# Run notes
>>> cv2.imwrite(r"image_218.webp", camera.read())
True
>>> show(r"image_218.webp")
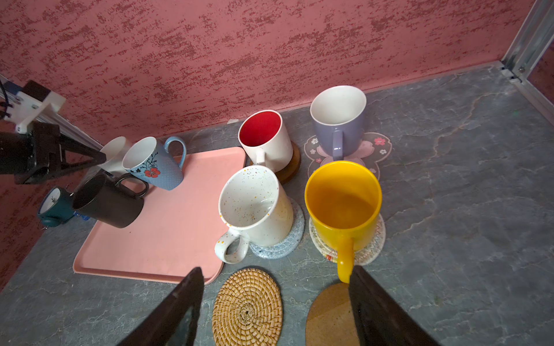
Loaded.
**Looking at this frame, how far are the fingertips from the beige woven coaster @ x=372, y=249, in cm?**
22.2 cm

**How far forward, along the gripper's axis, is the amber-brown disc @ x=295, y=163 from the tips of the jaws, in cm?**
27.9 cm

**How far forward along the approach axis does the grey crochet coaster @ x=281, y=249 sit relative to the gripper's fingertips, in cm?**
15.6 cm

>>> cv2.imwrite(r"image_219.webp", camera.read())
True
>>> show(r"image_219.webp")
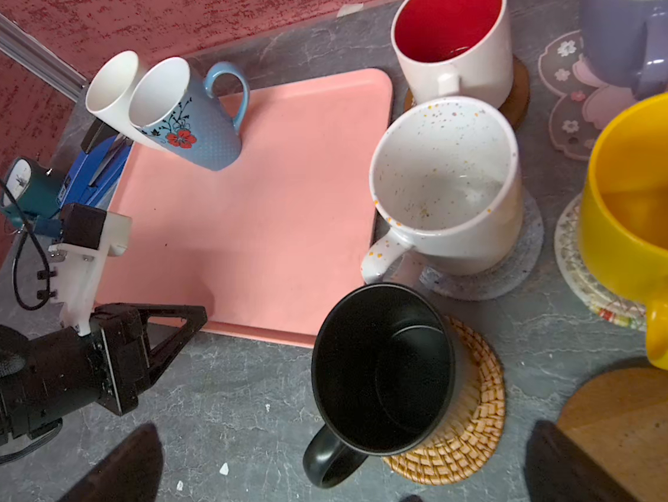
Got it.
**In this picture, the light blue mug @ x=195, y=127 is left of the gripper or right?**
Left

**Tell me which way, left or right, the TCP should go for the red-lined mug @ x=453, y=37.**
Right

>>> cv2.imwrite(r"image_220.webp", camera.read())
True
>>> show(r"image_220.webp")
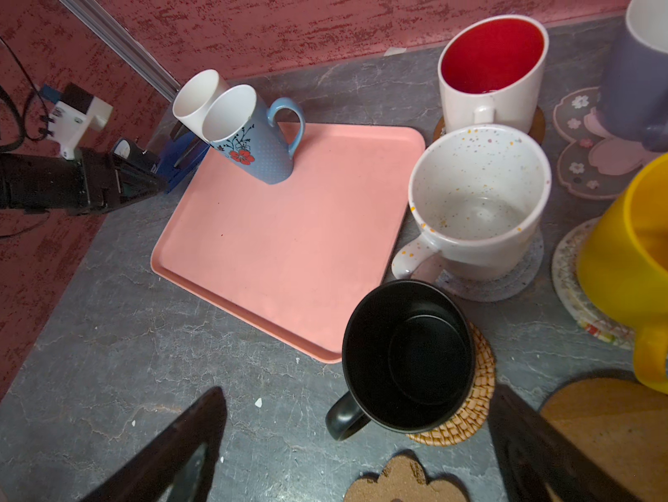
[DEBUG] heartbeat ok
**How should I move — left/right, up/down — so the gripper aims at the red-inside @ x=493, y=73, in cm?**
Right: 14.3 cm / up: 10.3 cm

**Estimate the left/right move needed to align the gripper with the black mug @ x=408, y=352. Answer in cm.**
Right: 5.2 cm

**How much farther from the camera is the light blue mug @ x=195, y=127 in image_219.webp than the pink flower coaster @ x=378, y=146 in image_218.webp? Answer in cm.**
5.4 cm

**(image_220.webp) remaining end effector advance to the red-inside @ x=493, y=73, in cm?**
25.8 cm

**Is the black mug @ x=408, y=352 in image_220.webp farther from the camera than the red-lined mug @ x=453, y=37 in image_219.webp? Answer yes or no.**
No

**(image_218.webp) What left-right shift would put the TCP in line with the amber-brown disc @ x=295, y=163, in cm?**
Right: 4.7 cm

